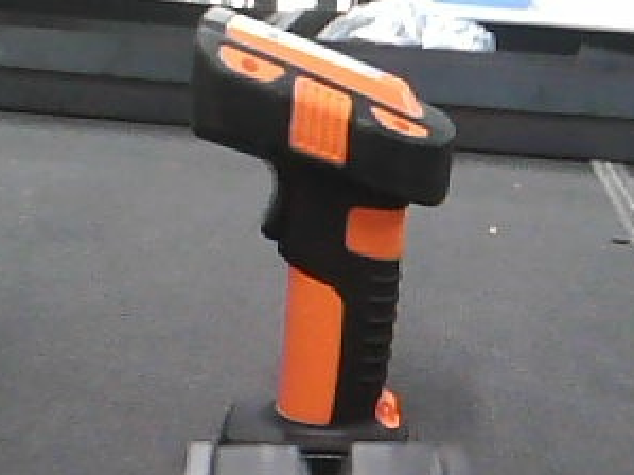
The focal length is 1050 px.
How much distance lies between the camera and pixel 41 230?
2.316 feet

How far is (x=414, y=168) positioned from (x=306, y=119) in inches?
1.73

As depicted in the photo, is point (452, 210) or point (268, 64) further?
point (452, 210)

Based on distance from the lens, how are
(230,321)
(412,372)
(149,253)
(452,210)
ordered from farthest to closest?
(452,210)
(149,253)
(230,321)
(412,372)

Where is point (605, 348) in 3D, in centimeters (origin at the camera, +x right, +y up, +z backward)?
(15.9, -6.2, -57.6)

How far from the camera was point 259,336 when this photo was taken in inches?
22.44

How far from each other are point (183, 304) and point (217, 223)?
137mm

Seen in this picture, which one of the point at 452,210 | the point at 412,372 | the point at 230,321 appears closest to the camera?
the point at 412,372

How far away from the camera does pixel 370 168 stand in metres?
0.378

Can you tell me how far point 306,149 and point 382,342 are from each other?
0.307 feet

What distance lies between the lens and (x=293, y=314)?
42.1 centimetres

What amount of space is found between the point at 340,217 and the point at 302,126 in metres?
0.044

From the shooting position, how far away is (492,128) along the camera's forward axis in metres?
0.933

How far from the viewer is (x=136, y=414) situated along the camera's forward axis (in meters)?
0.486

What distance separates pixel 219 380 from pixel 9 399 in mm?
100

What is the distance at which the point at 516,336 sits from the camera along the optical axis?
586mm

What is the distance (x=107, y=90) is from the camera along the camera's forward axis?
0.971 m

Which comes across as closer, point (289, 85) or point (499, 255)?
point (289, 85)

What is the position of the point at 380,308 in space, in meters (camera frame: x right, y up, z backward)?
(0.025, -0.028, -0.413)

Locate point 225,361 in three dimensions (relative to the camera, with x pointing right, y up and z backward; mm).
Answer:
(-47, -65, -542)

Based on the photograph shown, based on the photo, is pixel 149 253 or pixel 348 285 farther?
pixel 149 253

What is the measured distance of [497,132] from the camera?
3.064ft

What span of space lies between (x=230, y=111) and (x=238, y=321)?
237 mm
